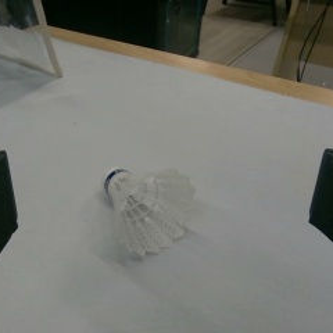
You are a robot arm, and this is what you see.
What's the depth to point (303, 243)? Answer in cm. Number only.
23.2
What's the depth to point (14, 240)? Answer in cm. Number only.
22.0
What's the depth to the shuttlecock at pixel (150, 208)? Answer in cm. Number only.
24.5
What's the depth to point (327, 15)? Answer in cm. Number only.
124.5
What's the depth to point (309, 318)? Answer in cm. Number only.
18.9
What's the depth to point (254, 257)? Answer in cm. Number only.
22.1
